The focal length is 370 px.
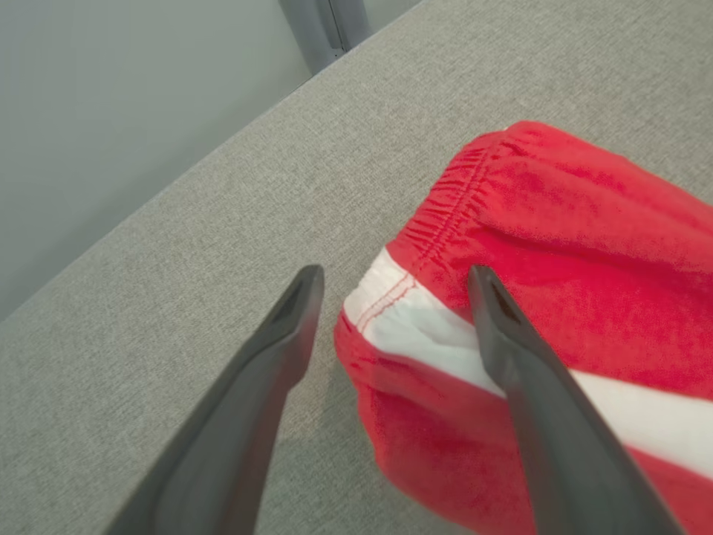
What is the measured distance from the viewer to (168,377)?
0.178m

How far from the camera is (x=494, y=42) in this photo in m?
0.197

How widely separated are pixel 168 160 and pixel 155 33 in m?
0.177

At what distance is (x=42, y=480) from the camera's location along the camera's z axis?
17.7 cm

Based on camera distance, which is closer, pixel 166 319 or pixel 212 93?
pixel 166 319

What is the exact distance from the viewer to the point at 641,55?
173 millimetres

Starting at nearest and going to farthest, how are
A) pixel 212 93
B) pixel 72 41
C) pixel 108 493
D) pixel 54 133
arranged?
pixel 108 493 → pixel 72 41 → pixel 54 133 → pixel 212 93

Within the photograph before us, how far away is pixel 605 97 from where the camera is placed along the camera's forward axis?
0.557ft

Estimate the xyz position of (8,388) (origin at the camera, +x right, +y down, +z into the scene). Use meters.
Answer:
(-0.185, 0.065, 0.199)

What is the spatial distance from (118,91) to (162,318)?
0.359 metres

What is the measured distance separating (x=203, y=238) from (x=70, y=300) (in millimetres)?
84

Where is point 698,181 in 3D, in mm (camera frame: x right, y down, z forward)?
(156, -39, 149)

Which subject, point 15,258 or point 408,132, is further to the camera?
point 15,258

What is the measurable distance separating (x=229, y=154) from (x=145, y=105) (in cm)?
31.7

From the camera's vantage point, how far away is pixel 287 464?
0.509ft

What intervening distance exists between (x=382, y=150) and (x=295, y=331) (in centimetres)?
13.4

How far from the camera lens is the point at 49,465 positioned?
179mm

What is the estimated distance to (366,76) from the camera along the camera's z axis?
21.1 cm

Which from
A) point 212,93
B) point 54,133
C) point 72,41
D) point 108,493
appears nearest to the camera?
point 108,493

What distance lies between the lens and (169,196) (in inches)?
8.61

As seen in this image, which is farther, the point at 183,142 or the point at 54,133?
the point at 183,142

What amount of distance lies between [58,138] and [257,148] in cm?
35.2

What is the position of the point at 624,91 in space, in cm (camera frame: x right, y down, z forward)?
(13.6, -9.0, 16.9)
